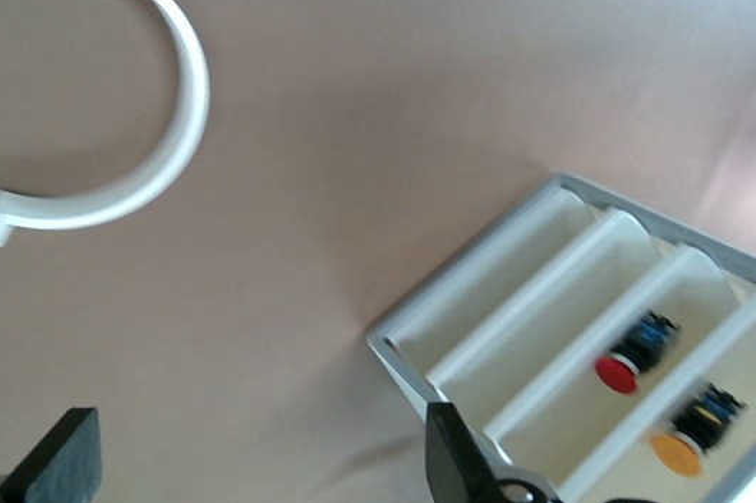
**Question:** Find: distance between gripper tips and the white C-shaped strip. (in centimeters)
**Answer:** The fingertips are 23.4 cm from the white C-shaped strip.

